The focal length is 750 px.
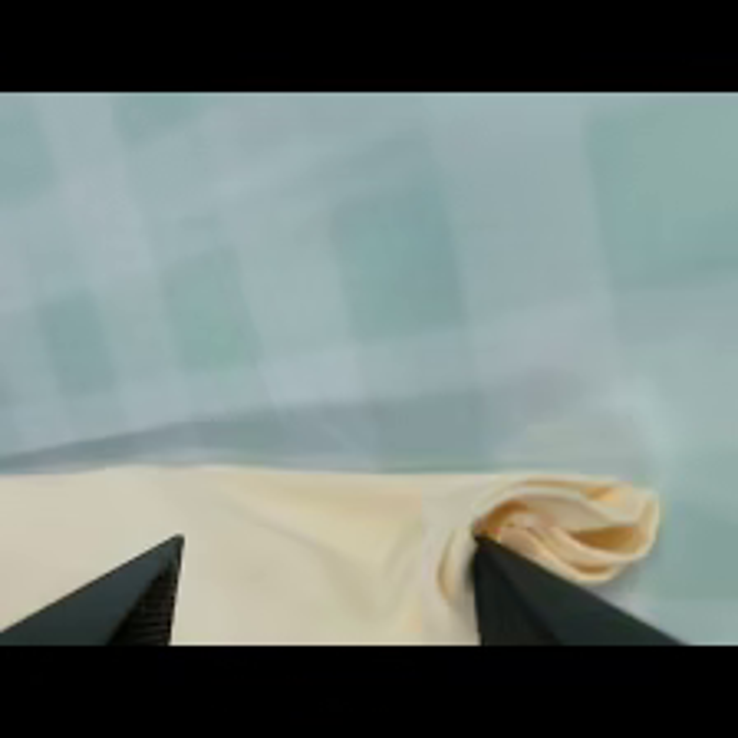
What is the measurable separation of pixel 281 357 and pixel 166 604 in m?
0.110

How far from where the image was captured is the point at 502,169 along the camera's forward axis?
0.206m

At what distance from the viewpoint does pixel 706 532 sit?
20.1cm

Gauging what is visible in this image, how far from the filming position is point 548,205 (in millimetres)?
202

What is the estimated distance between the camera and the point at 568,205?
0.653 feet

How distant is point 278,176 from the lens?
0.810 feet

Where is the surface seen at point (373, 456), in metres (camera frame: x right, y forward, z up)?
(0.018, 0.255, -0.016)

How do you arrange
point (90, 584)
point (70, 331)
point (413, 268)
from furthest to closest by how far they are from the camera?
point (70, 331) → point (413, 268) → point (90, 584)

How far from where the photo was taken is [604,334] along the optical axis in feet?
0.664

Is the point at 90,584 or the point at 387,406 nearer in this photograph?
the point at 90,584

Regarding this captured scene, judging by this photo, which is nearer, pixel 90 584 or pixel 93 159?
pixel 90 584

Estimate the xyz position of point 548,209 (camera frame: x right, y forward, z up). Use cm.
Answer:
(6.1, 20.2, 5.4)

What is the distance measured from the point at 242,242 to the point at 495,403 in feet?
0.342

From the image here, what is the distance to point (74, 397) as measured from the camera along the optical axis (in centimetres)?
33.9

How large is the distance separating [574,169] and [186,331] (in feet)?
0.501

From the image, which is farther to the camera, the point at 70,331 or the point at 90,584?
the point at 70,331

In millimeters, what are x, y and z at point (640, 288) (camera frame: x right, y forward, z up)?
(82, 194, 31)

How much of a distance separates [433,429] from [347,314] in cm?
4.7

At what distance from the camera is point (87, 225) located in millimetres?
302

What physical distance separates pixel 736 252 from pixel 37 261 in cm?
26.4

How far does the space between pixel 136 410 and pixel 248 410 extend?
0.202ft

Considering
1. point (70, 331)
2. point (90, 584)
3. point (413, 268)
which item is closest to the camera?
point (90, 584)

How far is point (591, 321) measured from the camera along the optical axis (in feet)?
0.667
